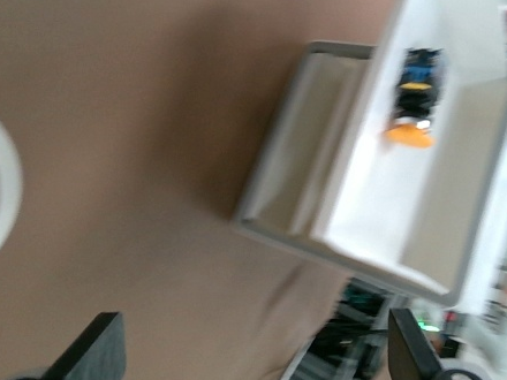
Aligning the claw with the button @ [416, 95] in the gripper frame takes 122 millimetres right and 91 millimetres up.
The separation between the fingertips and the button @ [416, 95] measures 277 millimetres.
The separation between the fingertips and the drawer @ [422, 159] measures 359 millimetres.
